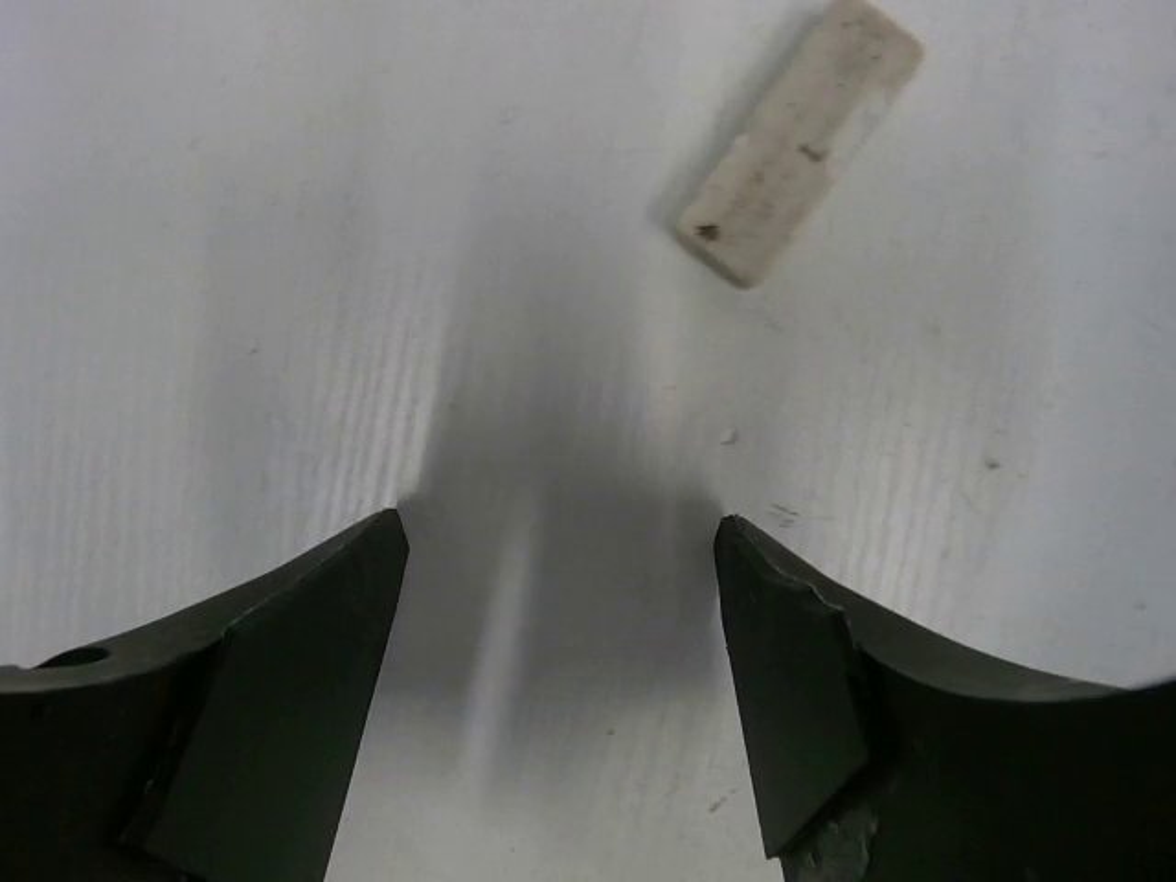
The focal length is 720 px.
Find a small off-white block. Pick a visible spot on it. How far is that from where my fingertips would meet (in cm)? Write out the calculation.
Where the fingertips would meet: pixel (558, 532), depth: about 14.9 cm
Small off-white block: pixel (802, 142), depth: about 14.2 cm
Forward = object depth - fingertip depth = 14.2 - 14.9 = -0.7 cm
Right of the fingertips: about 4.9 cm
Down from the fingertips: about -7.8 cm
Straight-line distance = sqrt(forward^2 + right^2 + down^2) = sqrt((-0.7)^2 + 4.9^2 + (-7.8)^2) = 9.2 cm
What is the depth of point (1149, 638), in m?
0.154
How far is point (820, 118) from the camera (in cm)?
13.9
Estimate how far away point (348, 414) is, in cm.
15.1
